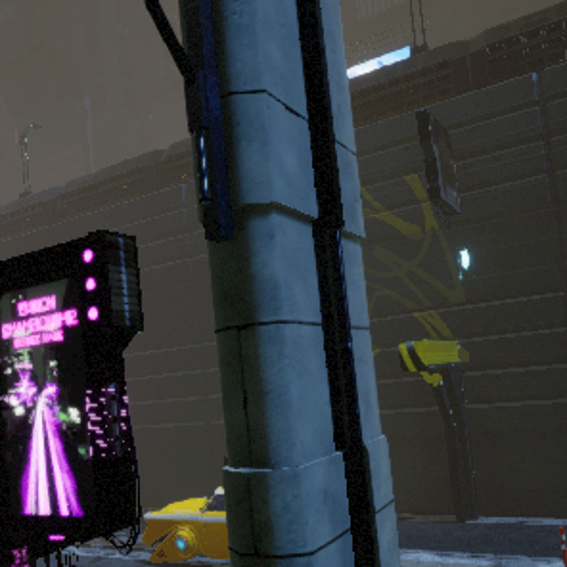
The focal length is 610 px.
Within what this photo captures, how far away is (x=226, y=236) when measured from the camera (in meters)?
4.72

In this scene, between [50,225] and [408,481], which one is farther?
[50,225]

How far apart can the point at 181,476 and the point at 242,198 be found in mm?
19292

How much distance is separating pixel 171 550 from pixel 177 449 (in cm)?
972

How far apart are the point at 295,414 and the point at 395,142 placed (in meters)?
15.7

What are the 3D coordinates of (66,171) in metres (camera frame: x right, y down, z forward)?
(-16.83, -8.38, 47.65)

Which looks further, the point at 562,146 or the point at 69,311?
the point at 562,146

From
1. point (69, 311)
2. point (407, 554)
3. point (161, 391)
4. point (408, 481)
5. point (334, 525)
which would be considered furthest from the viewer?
point (161, 391)

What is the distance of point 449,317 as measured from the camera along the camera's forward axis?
17.8 m

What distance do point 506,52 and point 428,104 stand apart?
2452 millimetres

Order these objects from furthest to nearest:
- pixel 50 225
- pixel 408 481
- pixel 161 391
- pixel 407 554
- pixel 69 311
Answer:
pixel 50 225, pixel 161 391, pixel 408 481, pixel 407 554, pixel 69 311

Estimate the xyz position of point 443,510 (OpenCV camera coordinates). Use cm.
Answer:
(465, 669, 1750)

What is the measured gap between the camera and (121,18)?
48.7 meters

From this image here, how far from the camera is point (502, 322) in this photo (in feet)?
56.2

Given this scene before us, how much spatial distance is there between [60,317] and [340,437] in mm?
3497

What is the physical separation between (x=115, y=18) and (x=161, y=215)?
3122cm

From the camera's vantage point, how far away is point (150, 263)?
23439mm

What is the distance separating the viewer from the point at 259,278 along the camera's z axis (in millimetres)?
4801

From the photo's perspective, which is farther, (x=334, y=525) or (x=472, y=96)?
(x=472, y=96)

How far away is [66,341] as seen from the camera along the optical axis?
675 cm

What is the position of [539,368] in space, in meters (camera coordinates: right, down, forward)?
(6.81, 2.37, 16.55)

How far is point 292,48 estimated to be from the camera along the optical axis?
5616 millimetres

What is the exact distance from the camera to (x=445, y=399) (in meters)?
16.3
